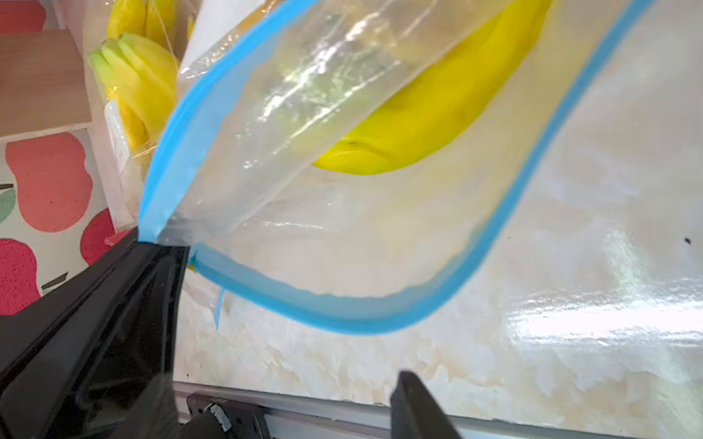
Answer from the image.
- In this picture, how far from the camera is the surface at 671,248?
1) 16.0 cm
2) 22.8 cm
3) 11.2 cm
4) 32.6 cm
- 2
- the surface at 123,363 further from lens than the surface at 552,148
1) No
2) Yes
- 1
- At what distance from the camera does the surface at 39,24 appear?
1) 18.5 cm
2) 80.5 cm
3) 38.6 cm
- 2
